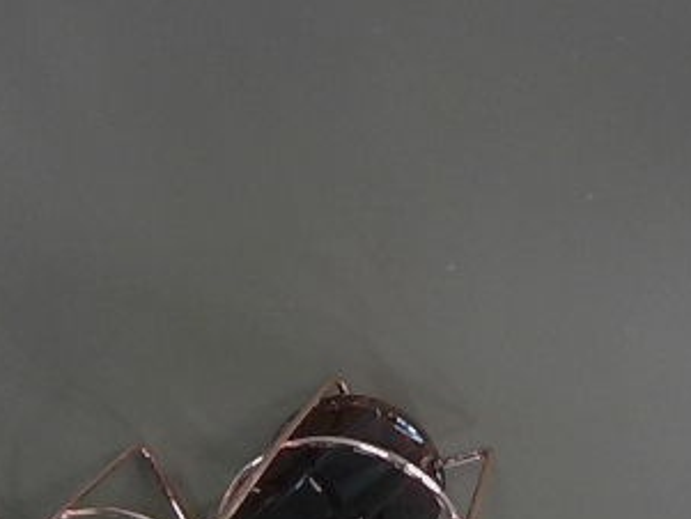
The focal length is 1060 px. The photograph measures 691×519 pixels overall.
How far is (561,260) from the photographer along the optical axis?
0.356 metres

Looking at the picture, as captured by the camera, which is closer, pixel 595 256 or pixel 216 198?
pixel 595 256

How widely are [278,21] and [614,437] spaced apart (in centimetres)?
18.4

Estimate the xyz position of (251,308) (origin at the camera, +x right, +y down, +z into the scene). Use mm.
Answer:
(-34, 18, 387)

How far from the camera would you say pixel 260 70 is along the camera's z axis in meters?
0.358

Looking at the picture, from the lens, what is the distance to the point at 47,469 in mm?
429

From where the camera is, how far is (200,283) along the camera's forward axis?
38.8 cm

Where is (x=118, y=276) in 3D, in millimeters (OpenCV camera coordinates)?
(-83, 7, 395)

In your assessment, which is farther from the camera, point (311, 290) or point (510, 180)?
point (311, 290)

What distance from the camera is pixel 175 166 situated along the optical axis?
0.376m

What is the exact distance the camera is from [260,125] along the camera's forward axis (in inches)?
14.35

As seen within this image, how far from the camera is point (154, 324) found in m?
0.398

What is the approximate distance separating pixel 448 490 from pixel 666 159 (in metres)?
0.146

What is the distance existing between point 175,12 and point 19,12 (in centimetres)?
5.6

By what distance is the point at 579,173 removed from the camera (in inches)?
13.61

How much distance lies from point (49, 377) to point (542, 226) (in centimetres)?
19.9

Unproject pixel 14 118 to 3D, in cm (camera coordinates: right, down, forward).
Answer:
(-11.6, -5.0, 38.3)

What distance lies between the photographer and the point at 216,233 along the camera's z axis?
38.1 cm

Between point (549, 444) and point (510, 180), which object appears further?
point (549, 444)

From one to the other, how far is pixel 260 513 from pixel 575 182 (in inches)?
5.77

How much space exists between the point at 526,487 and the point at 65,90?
0.217m
